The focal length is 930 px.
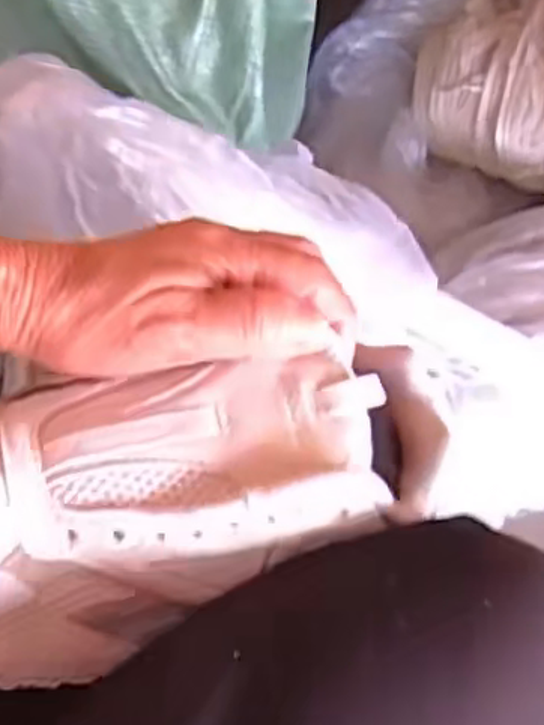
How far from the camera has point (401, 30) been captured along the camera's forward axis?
33.67 inches

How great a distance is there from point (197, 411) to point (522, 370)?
346 millimetres

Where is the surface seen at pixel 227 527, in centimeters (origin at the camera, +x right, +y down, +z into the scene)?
(-1.4, 5.2, 29.7)

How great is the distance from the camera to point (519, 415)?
2.030ft

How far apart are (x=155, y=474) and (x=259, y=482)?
1.33 inches

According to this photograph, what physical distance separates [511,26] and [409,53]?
96 millimetres

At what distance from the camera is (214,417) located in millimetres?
316

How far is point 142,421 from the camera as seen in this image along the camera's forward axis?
12.25 inches

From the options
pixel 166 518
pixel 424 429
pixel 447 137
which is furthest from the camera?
pixel 447 137

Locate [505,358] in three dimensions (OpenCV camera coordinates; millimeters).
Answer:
(152, -2, 595)

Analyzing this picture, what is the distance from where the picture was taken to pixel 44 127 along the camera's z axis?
15.92 inches

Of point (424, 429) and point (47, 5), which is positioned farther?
point (47, 5)

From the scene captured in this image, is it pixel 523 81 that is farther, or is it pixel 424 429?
pixel 523 81

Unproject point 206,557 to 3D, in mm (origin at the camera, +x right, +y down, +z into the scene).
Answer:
(-21, 63, 303)

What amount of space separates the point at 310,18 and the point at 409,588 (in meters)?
0.621

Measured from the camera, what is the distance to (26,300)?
32.0 cm

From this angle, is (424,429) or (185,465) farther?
(424,429)

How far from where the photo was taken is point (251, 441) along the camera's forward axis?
312 millimetres

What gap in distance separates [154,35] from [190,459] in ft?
1.516

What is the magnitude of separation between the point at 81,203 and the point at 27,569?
7.62 inches

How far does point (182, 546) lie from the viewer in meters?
0.299

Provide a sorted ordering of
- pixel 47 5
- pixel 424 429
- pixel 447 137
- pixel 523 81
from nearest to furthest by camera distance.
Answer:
pixel 424 429, pixel 47 5, pixel 523 81, pixel 447 137

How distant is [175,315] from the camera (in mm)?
318
